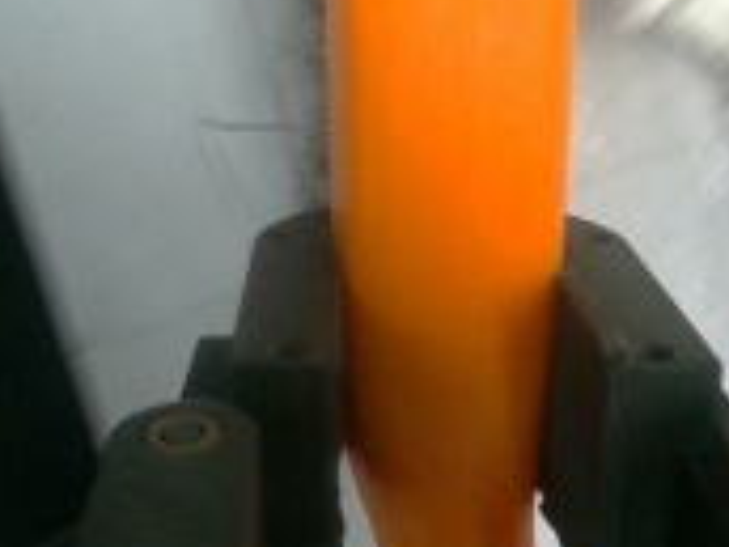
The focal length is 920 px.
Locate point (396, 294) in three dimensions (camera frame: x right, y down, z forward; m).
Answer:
(0.003, 0.002, 0.089)

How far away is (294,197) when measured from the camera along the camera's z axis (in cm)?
15.7

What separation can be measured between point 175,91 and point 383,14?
0.082 m

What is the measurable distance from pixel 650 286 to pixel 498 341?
0.61 inches

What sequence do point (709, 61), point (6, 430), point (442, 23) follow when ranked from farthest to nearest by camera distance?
point (6, 430), point (709, 61), point (442, 23)

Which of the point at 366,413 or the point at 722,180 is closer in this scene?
the point at 366,413

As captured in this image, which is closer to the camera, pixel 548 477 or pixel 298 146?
pixel 548 477

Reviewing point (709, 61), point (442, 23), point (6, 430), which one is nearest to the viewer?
point (442, 23)

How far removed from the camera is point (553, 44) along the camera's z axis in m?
0.084

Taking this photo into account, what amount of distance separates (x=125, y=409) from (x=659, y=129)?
0.104m

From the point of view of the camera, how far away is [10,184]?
0.162 metres

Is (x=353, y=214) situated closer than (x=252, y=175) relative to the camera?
Yes

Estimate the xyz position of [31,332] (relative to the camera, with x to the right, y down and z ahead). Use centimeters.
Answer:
(-6.0, 1.1, 16.6)

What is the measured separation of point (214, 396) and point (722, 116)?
105 mm

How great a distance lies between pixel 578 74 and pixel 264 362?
0.097m

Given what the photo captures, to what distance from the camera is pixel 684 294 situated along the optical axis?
155 mm

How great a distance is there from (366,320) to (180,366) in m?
0.079

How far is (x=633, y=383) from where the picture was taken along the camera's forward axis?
7.5cm

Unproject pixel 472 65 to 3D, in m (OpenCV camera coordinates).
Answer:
(0.010, -0.019, 0.083)

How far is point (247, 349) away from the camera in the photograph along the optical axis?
0.255 ft

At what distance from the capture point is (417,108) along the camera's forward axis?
0.276ft

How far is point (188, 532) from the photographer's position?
0.061 m

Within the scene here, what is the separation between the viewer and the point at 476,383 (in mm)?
90
